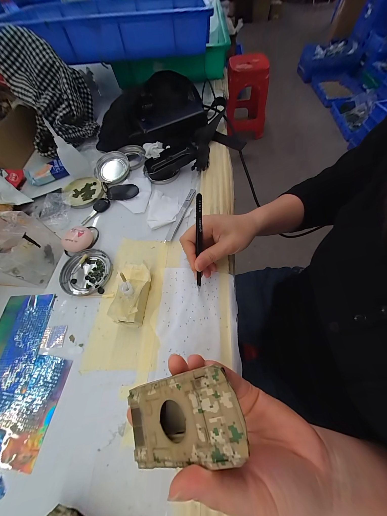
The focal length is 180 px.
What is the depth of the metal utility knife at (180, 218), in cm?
33.6
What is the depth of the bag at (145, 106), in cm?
44.2
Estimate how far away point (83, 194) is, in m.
0.368
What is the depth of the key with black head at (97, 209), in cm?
35.3
